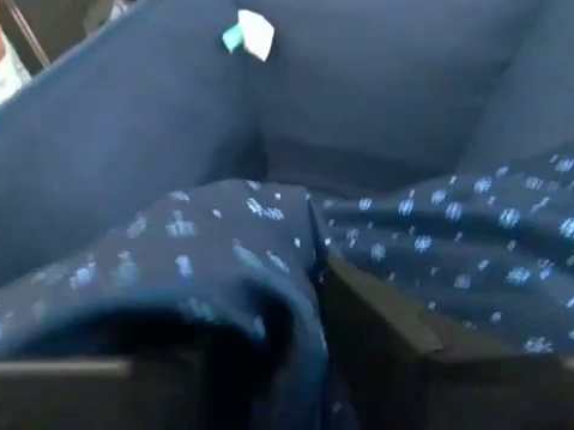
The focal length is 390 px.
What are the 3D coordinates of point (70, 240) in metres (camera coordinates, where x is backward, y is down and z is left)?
(-0.277, 0.019, 0.162)

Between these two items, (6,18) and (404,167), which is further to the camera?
(6,18)

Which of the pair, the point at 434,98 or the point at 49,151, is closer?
the point at 49,151

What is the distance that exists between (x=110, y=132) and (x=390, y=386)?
29.1cm

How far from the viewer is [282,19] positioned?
0.340 metres

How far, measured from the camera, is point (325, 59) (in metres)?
0.350

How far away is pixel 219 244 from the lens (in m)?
0.081

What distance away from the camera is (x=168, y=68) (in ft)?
1.069

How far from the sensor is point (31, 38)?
5.101 feet

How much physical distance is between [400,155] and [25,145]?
1.032ft

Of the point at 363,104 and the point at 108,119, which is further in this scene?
the point at 363,104

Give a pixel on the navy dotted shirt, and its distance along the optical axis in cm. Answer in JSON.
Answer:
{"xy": [264, 280], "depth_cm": 7.8}

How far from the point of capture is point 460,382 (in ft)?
0.161

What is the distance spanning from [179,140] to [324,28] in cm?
15.9

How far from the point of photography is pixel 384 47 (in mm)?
323

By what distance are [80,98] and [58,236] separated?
0.332ft

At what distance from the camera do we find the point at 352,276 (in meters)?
0.093

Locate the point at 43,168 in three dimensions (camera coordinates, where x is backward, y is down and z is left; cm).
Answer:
(-25.3, -3.2, 16.7)
